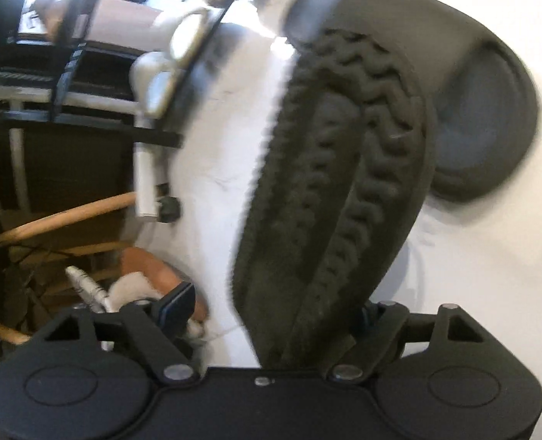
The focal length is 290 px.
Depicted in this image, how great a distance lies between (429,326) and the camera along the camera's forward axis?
0.08m

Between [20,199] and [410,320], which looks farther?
[20,199]

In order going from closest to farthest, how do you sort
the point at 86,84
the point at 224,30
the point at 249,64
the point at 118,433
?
the point at 118,433 → the point at 249,64 → the point at 224,30 → the point at 86,84

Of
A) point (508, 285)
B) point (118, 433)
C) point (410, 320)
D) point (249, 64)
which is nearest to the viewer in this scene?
point (118, 433)

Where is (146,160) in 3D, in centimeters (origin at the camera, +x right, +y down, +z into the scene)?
(-22.1, -10.6, 47.3)

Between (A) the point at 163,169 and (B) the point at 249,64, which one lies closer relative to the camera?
(B) the point at 249,64

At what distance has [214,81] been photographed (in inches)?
16.46

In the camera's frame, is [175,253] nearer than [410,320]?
No

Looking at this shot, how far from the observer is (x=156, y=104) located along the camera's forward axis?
419mm

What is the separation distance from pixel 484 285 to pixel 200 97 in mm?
476

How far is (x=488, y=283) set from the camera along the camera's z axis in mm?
132

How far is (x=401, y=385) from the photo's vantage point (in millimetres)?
48

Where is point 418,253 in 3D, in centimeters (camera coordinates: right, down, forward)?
(9.7, 2.1, 17.1)

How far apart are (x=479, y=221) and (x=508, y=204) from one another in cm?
2.2

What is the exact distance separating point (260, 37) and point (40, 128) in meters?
0.37

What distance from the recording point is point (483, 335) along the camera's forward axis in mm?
64

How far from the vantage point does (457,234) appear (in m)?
0.15

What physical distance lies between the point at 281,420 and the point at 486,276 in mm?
155

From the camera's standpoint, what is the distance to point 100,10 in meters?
0.61

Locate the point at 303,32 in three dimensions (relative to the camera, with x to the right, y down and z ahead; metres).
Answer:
(0.034, -0.190, 0.246)

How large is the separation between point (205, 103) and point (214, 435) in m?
0.47

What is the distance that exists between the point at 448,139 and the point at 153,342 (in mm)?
176

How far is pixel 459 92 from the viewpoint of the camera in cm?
13.5
